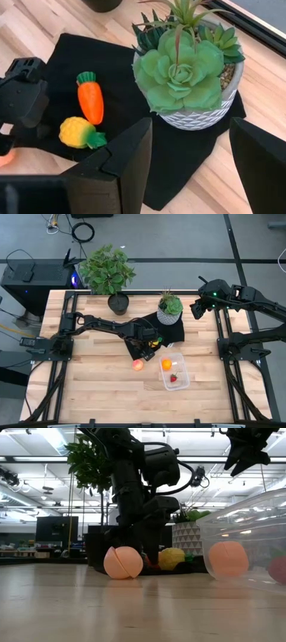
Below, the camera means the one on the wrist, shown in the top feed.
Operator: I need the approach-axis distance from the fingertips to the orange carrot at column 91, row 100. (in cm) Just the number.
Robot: 25.6
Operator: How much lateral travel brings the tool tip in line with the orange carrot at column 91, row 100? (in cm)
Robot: 14.6 left
